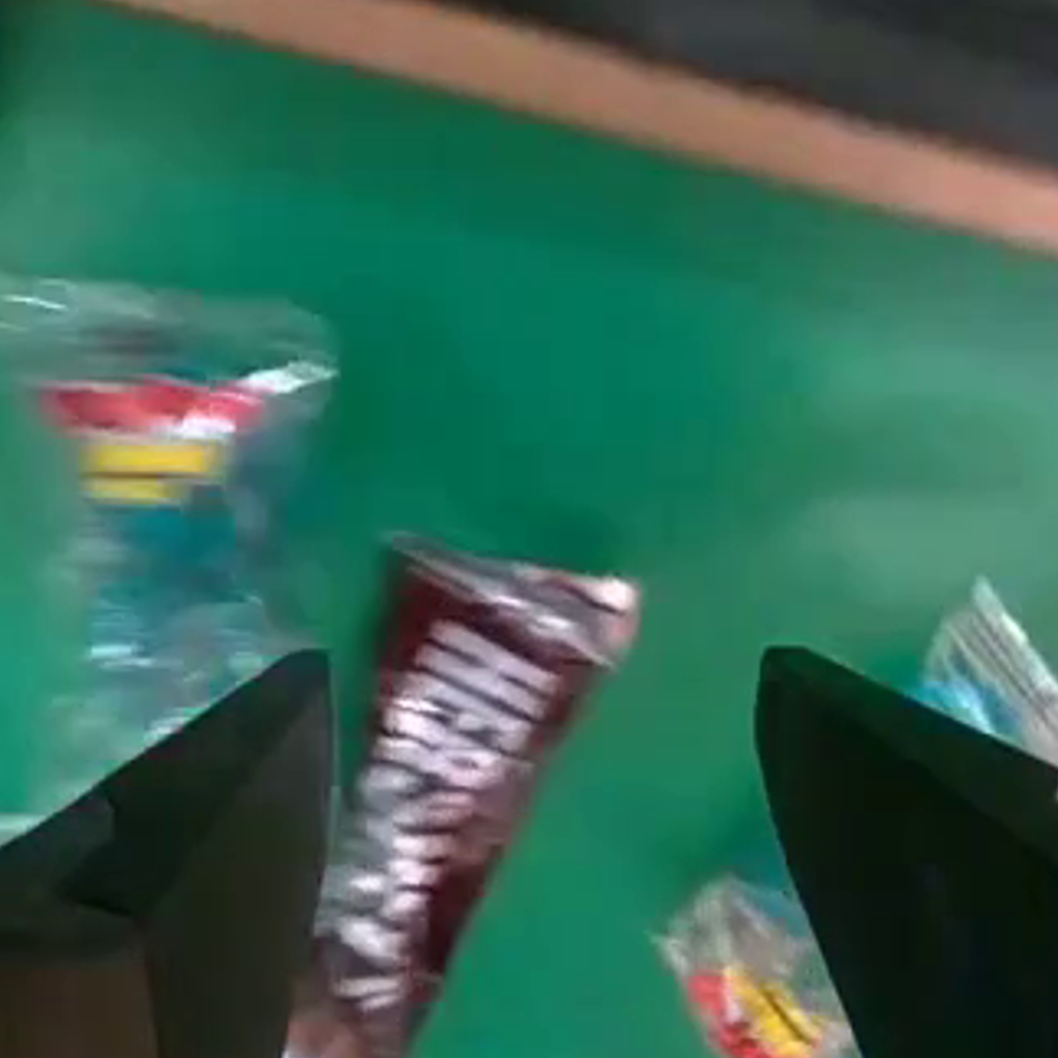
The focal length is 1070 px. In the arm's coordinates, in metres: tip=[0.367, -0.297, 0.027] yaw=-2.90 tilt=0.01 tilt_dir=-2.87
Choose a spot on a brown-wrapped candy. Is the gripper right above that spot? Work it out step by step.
Brown-wrapped candy: pixel (453, 781)
Going straight down, the gripper lands at: (560, 641)
Gap right in the picture ≈ -0.012 m
Gap up in the picture ≈ -0.018 m
Picture right, in the arm's axes = (cos(yaw), sin(yaw)) = (cos(-2.90), sin(-2.90)) = (-0.971, -0.239)
Picture up, in the arm's axes = (-sin(yaw), cos(yaw)) = (0.239, -0.971)
Move = gap right * picture right + gap up * picture up = -0.012 * (-0.971, -0.239) + (-0.018) * (0.239, -0.971) = (0.007, 0.020) m
New position = tip + move = (0.367, -0.297) + (0.007, 0.020) = (0.374, -0.277) m
Length of the move = sqrt(0.007^2 + 0.020^2) = 0.021 m
Lined up (within 0.02 m)? 0.021 >= 0.02, so no
